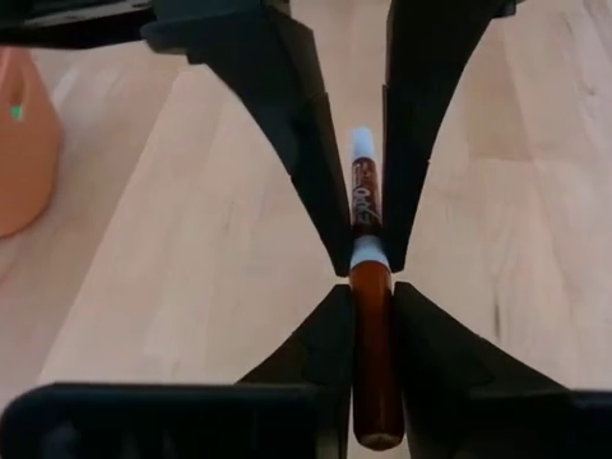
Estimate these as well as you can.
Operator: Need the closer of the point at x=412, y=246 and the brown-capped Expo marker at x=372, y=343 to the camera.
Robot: The brown-capped Expo marker at x=372, y=343 is closest.
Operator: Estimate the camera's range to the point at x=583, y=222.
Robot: The camera is 26.1 centimeters from the point at x=583, y=222.
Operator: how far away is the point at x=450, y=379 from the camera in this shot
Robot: Estimated at 5.9 centimeters.
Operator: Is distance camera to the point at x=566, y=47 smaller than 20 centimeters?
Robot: no
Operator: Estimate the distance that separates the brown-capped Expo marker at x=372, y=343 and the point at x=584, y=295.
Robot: 20.8 centimeters or so.
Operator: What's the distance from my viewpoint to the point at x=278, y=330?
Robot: 22.3 centimeters from the camera.
